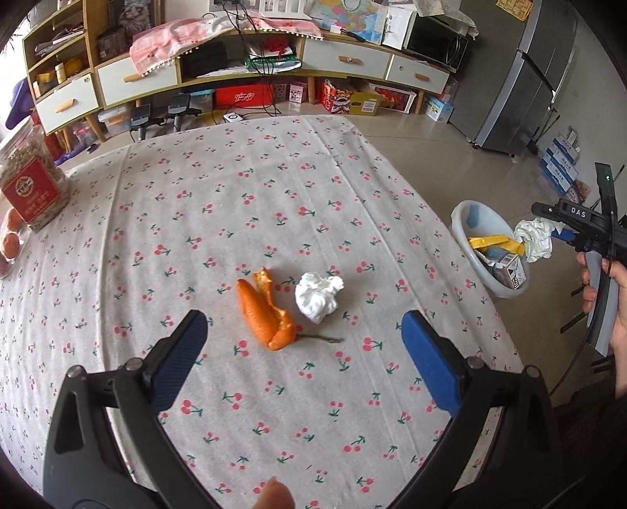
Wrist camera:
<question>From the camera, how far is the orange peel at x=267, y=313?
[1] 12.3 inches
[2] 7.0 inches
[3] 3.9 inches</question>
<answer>2</answer>
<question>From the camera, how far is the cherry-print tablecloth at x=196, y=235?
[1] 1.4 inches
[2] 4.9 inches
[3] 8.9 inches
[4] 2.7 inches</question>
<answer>3</answer>
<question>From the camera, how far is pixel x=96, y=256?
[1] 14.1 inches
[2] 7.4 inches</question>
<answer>2</answer>
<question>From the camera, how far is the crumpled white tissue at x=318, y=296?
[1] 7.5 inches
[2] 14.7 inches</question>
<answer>1</answer>
